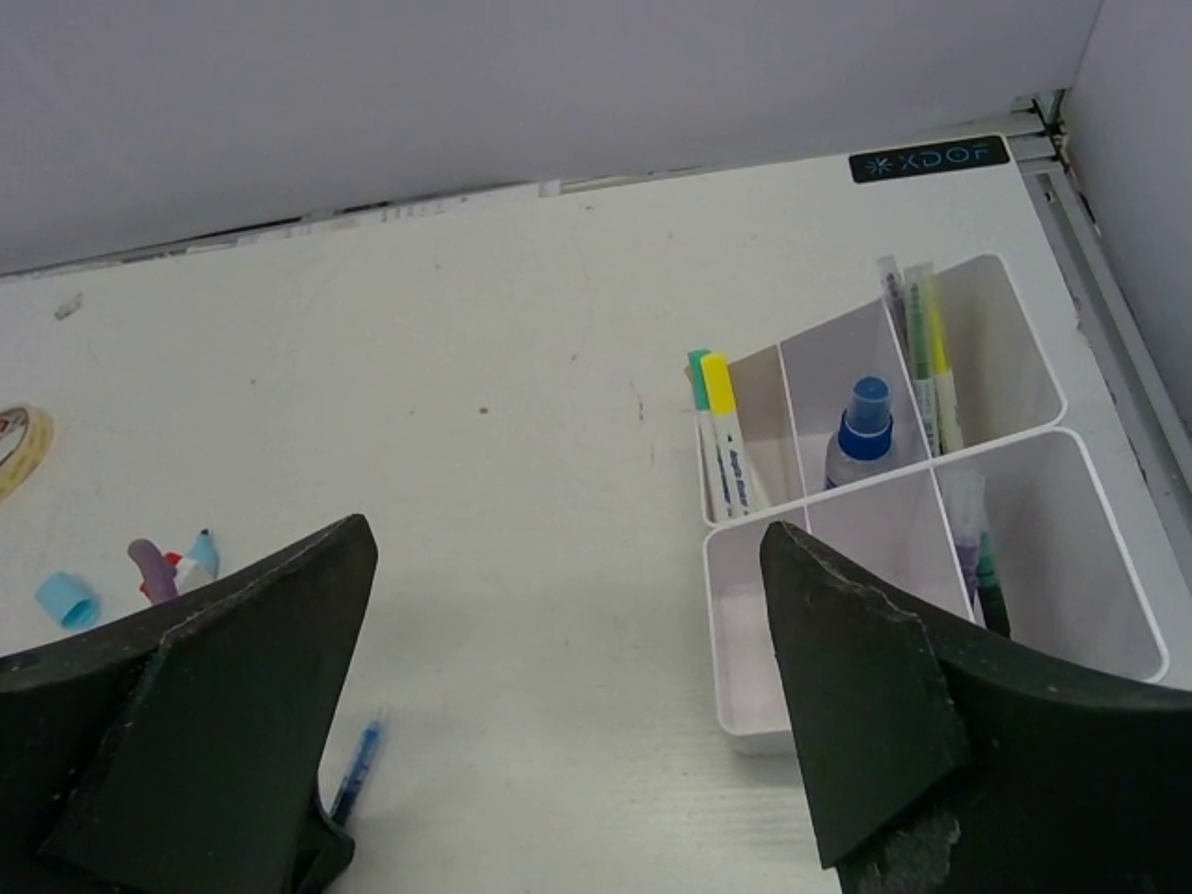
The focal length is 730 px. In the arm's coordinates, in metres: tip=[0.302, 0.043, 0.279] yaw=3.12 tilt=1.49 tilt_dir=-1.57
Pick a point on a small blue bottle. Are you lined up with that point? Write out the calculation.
Small blue bottle: pixel (863, 446)
Spot straight below the gripper: (703, 780)
Offset right in the picture ~ 0.090 m
Offset up in the picture ~ 0.115 m
Picture right, in the arm's axes = (cos(yaw), sin(yaw)) = (cos(3.12), sin(3.12)) = (-1.000, 0.022)
Picture up, in the arm's axes = (-sin(yaw), cos(yaw)) = (-0.022, -1.000)
Move = offset right * picture right + offset up * picture up = 0.090 * (-1.000, 0.022) + 0.115 * (-0.022, -1.000) = (-0.093, -0.113) m
New position = tip + move = (0.302, 0.043) + (-0.093, -0.113) = (0.209, -0.070) m
Distance to move = sqrt((-0.093)**2 + (-0.113)**2) = 0.146 m
Lined up (within 0.02 m)? 0.146 >= 0.02, so no
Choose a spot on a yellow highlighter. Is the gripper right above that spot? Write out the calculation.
Yellow highlighter: pixel (721, 401)
Spot straight below the gripper: (703, 780)
Offset right in the picture ~ 0.031 m
Offset up in the picture ~ 0.161 m
Picture right, in the arm's axes = (cos(yaw), sin(yaw)) = (cos(3.12), sin(3.12)) = (-1.000, 0.022)
Picture up, in the arm's axes = (-sin(yaw), cos(yaw)) = (-0.022, -1.000)
Move = offset right * picture right + offset up * picture up = 0.031 * (-1.000, 0.022) + 0.161 * (-0.022, -1.000) = (-0.035, -0.160) m
New position = tip + move = (0.302, 0.043) + (-0.035, -0.160) = (0.267, -0.117) m
Distance to move = sqrt((-0.035)**2 + (-0.160)**2) = 0.164 m
Lined up (within 0.02 m)? 0.164 >= 0.02, so no
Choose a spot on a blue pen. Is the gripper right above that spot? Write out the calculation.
Blue pen: pixel (375, 734)
Spot straight below the gripper: (703, 780)
Offset right in the picture ~ -0.180 m
Offset up in the picture ~ 0.028 m
Picture right, in the arm's axes = (cos(yaw), sin(yaw)) = (cos(3.12), sin(3.12)) = (-1.000, 0.022)
Picture up, in the arm's axes = (-sin(yaw), cos(yaw)) = (-0.022, -1.000)
Move = offset right * picture right + offset up * picture up = -0.180 * (-1.000, 0.022) + 0.028 * (-0.022, -1.000) = (0.179, -0.032) m
New position = tip + move = (0.302, 0.043) + (0.179, -0.032) = (0.481, 0.011) m
Distance to move = sqrt(0.179**2 + (-0.032)**2) = 0.182 m
Lined up (within 0.02 m)? 0.182 >= 0.02, so no
